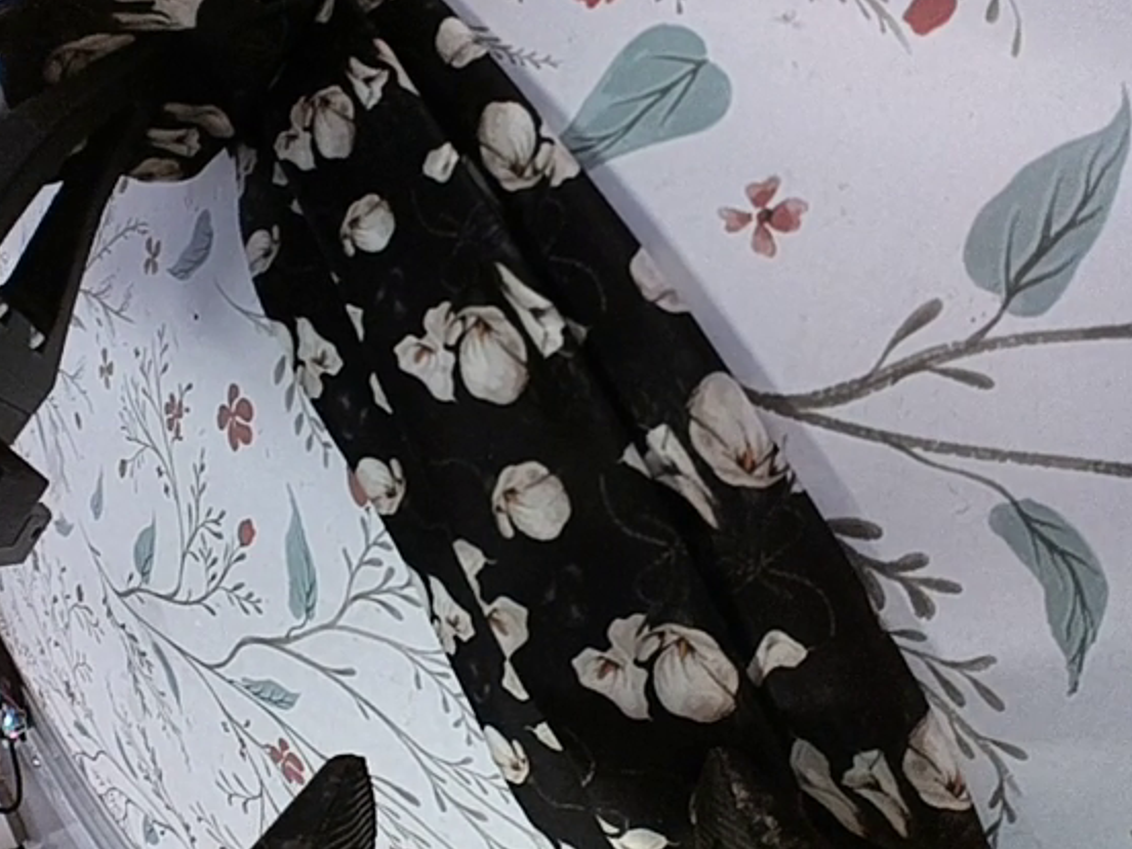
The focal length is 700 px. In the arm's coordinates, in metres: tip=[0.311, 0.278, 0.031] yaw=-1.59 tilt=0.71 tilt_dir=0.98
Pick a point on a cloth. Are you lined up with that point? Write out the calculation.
Cloth: pixel (649, 605)
Going straight down, the gripper lands at: (586, 740)
Error right in the image ≈ 0.010 m
Error up in the image ≈ 0.026 m
Image right, in the arm's axes = (cos(yaw), sin(yaw)) = (cos(-1.59), sin(-1.59)) = (-0.019, -1.000)
Image up, in the arm's axes = (-sin(yaw), cos(yaw)) = (1.000, -0.019)
Move = error right × image right + error up × image up = 0.010 × (-0.019, -1.000) + 0.026 × (1.000, -0.019) = (0.026, -0.010) m
Target = tip + move = (0.311, 0.278) + (0.026, -0.010) = (0.337, 0.268) m
Length of the move = √(0.026² + (-0.010)²) = 0.028 m
Lined up (within 0.02 m)? 0.028 ≥ 0.02, so no
